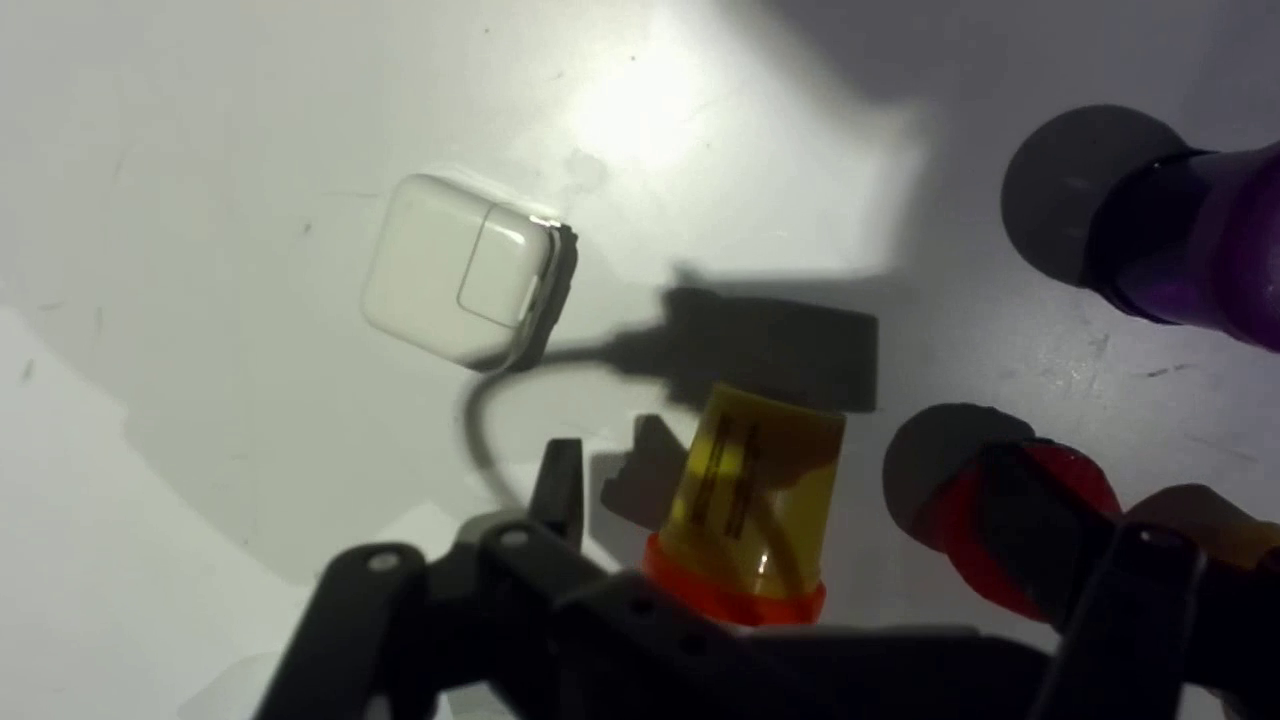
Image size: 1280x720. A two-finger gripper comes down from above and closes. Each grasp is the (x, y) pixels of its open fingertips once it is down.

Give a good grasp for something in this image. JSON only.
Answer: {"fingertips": [[373, 227], [583, 317]]}

